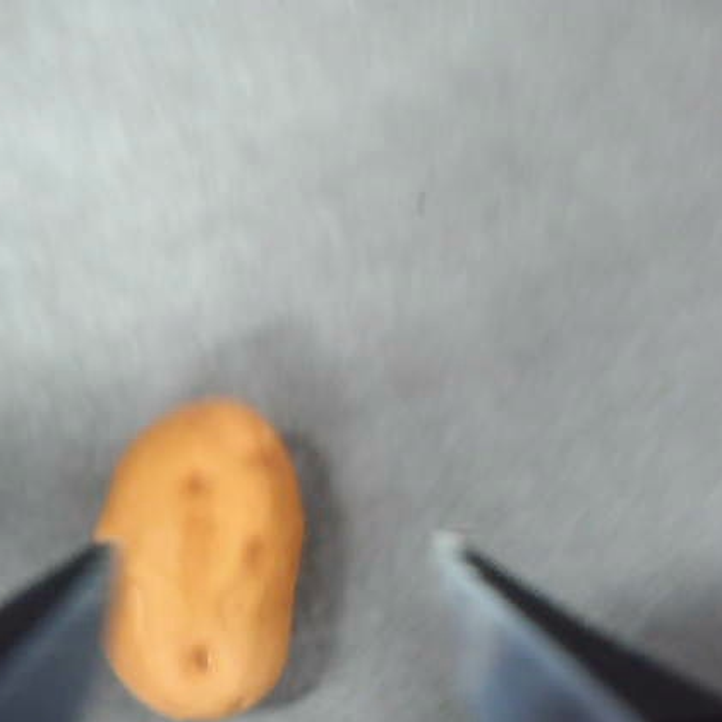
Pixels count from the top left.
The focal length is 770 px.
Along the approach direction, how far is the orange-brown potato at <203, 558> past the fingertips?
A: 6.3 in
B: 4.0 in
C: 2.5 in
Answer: C
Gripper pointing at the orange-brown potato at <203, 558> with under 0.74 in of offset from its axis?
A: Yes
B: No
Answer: B
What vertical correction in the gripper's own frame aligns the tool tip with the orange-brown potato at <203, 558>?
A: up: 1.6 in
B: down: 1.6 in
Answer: B
